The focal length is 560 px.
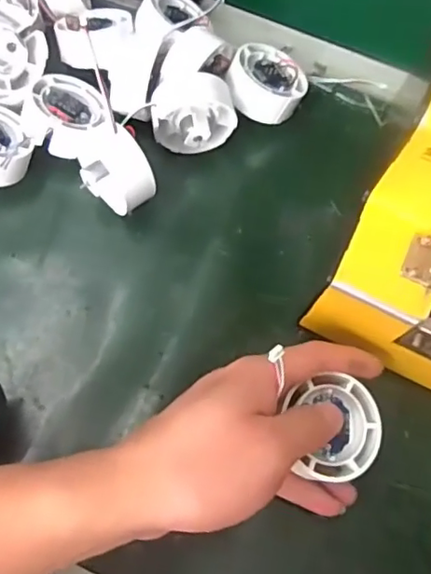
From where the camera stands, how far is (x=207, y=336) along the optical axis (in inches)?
13.49

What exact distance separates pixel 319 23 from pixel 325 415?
1.010 m

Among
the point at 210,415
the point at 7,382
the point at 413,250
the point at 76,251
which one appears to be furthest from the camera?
the point at 76,251

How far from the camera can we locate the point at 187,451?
23.4 cm

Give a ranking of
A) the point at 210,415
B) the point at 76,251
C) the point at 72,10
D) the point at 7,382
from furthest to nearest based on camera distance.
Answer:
the point at 72,10, the point at 76,251, the point at 7,382, the point at 210,415

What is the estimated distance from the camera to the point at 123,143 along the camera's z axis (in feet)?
1.080

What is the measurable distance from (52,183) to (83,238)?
0.051 metres

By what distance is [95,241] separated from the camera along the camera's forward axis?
362mm

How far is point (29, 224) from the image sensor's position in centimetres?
36.5

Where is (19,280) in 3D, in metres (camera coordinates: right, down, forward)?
(-0.122, -0.005, 0.346)

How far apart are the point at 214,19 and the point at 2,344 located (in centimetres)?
27.7

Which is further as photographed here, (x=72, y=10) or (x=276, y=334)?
(x=72, y=10)

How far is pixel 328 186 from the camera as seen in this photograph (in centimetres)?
37.6

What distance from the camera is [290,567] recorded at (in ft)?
0.992

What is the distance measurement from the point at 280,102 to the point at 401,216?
13.7 centimetres

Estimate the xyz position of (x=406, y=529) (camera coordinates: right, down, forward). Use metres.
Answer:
(0.103, 0.130, 0.315)

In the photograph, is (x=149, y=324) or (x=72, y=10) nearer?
(x=149, y=324)

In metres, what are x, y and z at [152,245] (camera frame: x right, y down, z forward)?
(-0.041, -0.028, 0.364)

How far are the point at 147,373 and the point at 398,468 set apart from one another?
0.151 m

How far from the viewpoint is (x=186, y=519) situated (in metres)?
0.232

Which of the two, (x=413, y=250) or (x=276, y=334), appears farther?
(x=276, y=334)

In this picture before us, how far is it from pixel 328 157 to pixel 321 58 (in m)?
0.097

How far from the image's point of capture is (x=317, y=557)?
304mm
